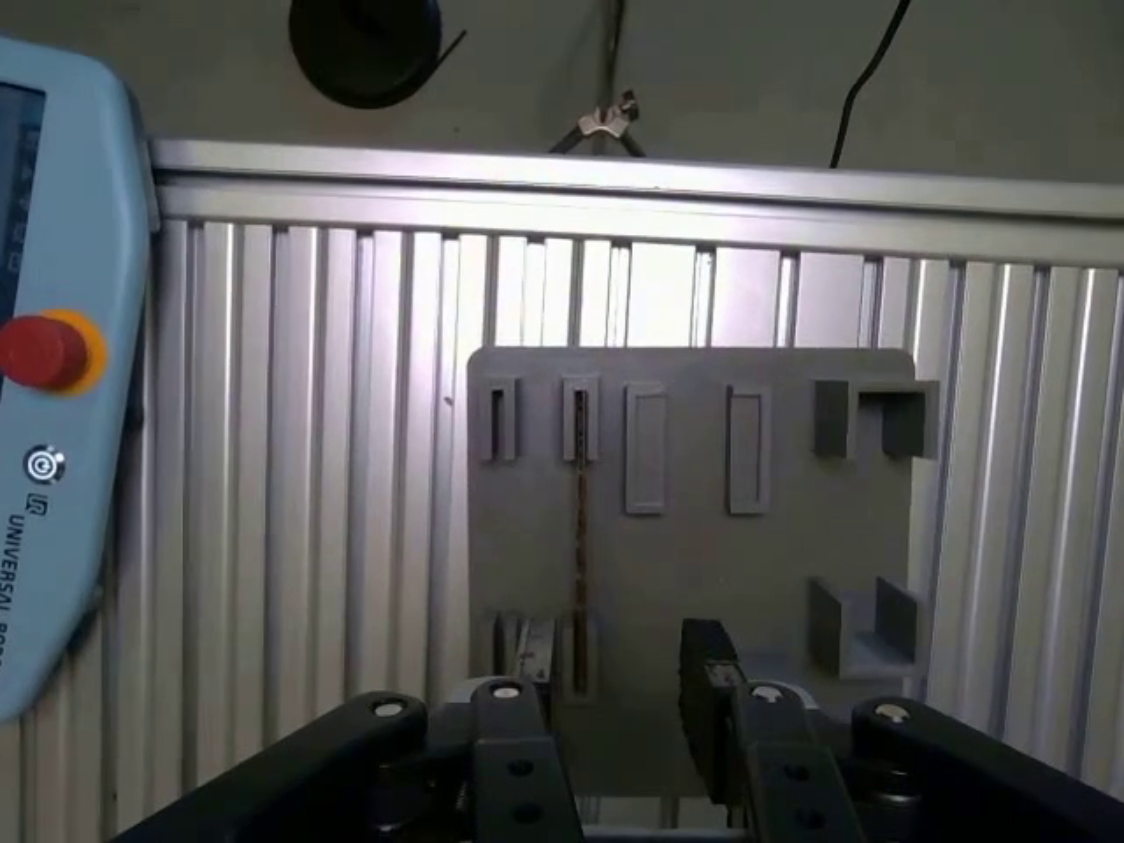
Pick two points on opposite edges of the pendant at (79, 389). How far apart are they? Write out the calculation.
Real size ≈ 24.6 cm
Edge pixels: (79, 55), (79, 629)
Apparent size = 629 - 55 = 574 px
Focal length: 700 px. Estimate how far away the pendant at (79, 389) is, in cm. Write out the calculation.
Depth = focal length * real size / apparent size = 700 * 24.6 / 574 = 30.0 cm
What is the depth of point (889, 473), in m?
0.323
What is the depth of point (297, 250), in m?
0.321
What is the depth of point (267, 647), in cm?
33.4
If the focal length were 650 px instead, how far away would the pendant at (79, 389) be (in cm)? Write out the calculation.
Depth = focal length * real size / apparent size = 650 * 24.6 / 574 = 27.9 cm
